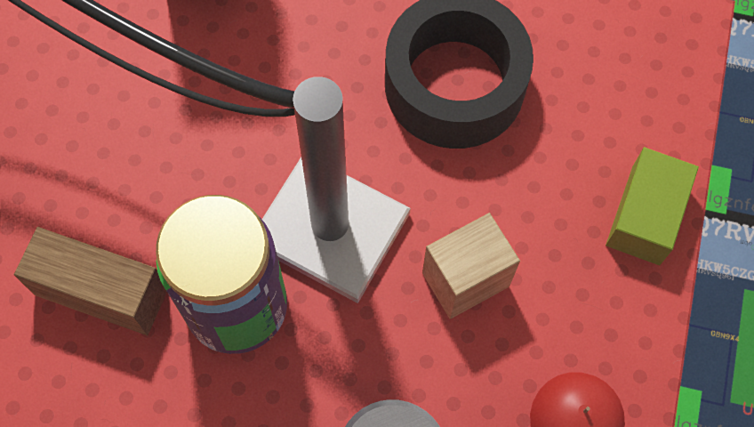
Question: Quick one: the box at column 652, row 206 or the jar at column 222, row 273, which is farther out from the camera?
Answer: the box

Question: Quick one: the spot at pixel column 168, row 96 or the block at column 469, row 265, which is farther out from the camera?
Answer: the spot at pixel column 168, row 96

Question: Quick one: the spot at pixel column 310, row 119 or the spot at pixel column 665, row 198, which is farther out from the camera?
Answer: the spot at pixel column 665, row 198

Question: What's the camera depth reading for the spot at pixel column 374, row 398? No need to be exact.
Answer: 78 centimeters

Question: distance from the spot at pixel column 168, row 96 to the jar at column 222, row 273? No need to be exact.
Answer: 24 centimeters

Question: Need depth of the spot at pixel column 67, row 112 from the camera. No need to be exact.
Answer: 85 centimeters

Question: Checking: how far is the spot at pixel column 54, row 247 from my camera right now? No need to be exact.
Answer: 76 centimeters

